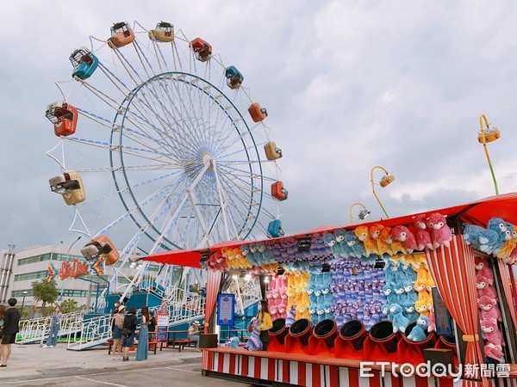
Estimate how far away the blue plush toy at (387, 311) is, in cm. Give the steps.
Edges: (386, 302), (388, 320)
Physical size ≈ 37.8 cm
Size in the image = √((388 - 386)² + (320 - 302)²) = 18 px
Focal length ≈ 390 px
Depth = focal length · physical size / size in the image = 390 · 37.8 / 18 = 819.0 cm
